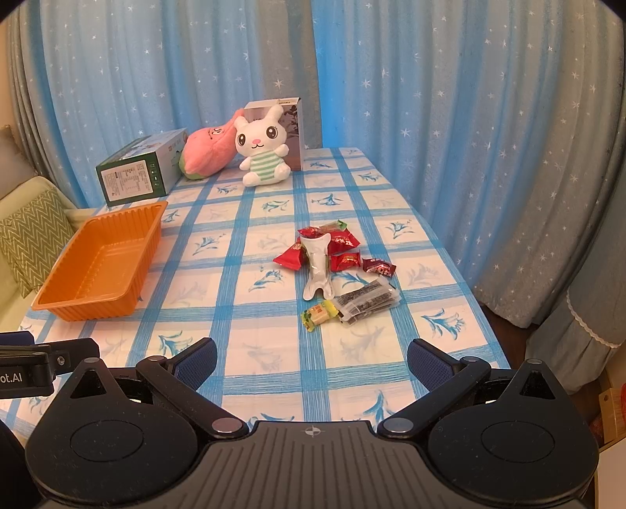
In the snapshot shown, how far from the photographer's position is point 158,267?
0.467 metres

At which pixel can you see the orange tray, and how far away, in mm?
(98,266), 476 mm

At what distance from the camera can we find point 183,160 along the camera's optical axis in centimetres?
69.4

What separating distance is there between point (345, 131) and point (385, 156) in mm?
155

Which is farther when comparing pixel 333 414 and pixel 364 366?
pixel 364 366

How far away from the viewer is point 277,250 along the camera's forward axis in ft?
1.594

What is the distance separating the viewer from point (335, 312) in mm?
361

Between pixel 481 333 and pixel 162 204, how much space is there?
584 mm

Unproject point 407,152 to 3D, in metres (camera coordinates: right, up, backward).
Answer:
(0.307, 0.382, -0.854)

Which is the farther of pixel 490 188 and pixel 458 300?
pixel 490 188

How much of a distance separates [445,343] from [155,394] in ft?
1.107

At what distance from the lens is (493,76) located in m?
0.629

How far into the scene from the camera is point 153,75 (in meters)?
0.747

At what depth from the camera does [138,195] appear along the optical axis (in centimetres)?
66.4

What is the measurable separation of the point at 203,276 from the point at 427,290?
0.344 meters

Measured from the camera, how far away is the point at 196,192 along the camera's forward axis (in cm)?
67.7

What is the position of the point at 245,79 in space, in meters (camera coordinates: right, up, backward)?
(-0.226, 0.641, -0.809)

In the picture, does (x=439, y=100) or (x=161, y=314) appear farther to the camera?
(x=439, y=100)
